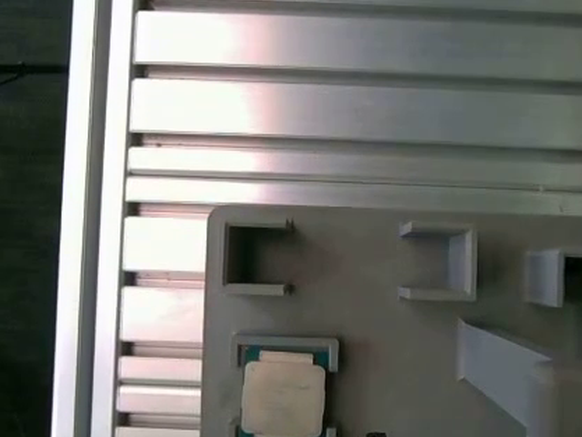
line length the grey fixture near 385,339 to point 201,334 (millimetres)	104
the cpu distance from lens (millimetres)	288
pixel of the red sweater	not visible
